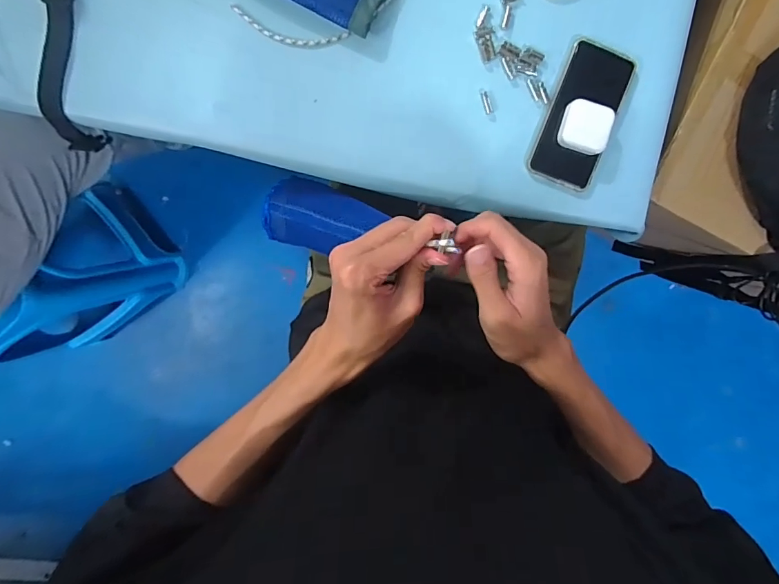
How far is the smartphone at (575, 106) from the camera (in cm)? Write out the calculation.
Opposite edges: (609, 49), (555, 182)
Actual size parallel to the image plane ≈ 16.8 cm
Apparent size = √((609 − 555)² + (182 − 49)²) = 144 px
Focal length ≈ 420 px
Depth = focal length × actual size / apparent size = 420 × 16.8 / 144 = 49.0 cm
